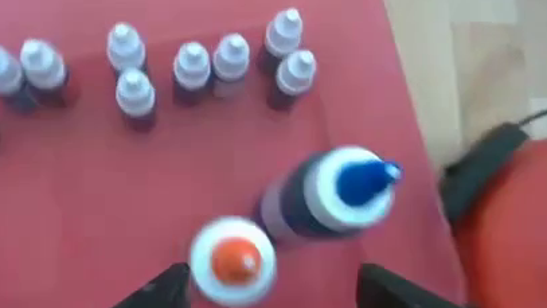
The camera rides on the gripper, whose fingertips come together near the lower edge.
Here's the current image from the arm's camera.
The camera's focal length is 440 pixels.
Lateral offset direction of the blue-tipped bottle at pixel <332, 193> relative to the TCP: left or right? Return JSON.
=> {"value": "right"}
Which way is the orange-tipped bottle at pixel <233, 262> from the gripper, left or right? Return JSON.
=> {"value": "left"}
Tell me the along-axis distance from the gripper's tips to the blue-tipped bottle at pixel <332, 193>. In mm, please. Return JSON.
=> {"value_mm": 44}
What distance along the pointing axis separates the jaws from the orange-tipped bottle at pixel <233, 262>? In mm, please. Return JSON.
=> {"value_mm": 26}
